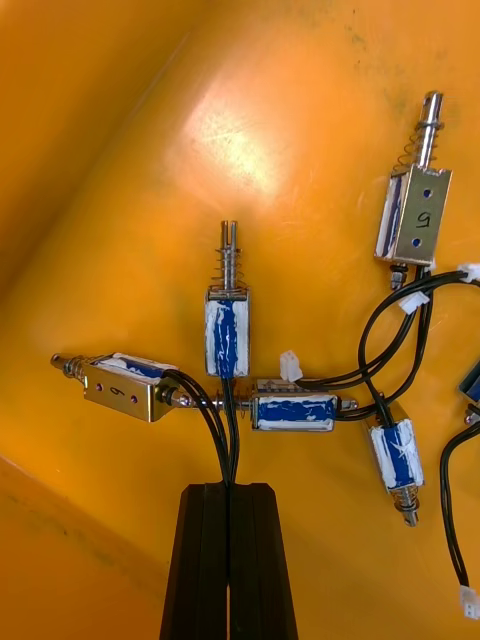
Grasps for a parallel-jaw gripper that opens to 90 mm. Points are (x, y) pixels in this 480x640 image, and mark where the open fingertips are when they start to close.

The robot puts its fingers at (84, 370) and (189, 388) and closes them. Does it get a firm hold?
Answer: No

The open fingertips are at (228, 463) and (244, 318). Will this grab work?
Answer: No

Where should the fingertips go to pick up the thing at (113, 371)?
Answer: [[136, 427], [138, 328]]

